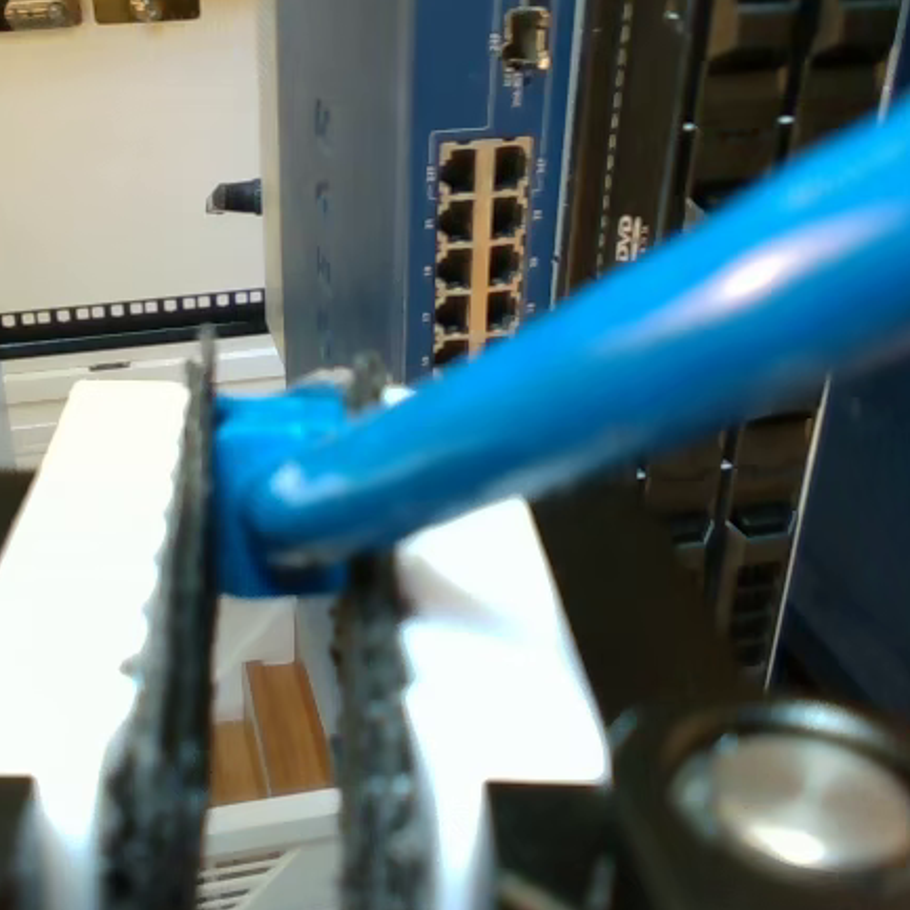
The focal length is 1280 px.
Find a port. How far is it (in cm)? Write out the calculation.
Pixel: (526, 22)
Endpoints: (526, 9), (526, 68)
Apparent size = 68 − 9 = 59 px
True size ≈ 1.5 cm
Depth = focal length × true size / apparent size = 1280 × 1.5 / 59 = 32.5 cm
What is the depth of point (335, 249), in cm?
45.7
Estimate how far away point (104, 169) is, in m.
2.872
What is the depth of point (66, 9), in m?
2.823
